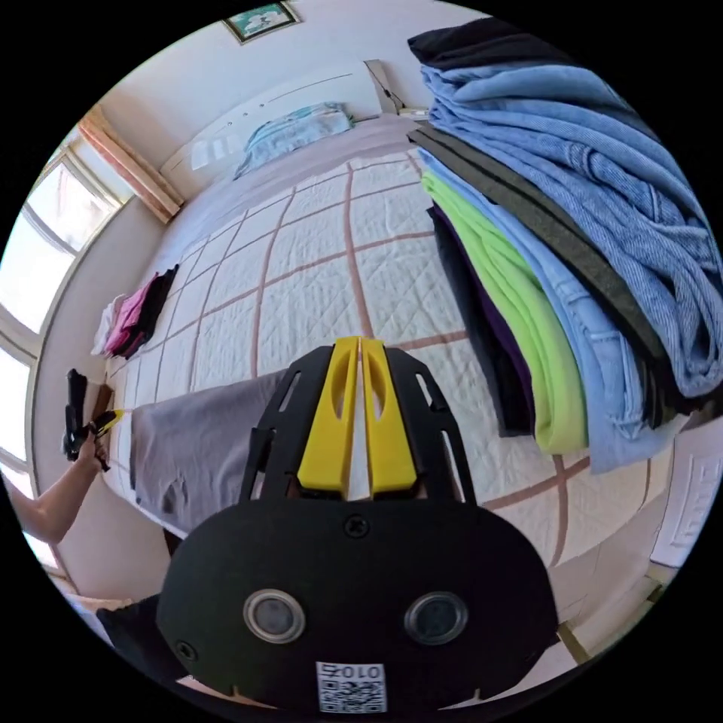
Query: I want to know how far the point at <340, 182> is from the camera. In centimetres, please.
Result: Approx. 37.4 centimetres.
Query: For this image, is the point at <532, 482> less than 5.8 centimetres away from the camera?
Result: No.
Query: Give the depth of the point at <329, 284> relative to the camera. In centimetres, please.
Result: Approx. 27.1 centimetres.
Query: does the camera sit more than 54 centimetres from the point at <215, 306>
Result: No.
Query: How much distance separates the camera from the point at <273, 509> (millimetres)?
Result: Approx. 47 millimetres.
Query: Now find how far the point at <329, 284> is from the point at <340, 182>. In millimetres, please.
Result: Approx. 336 millimetres.
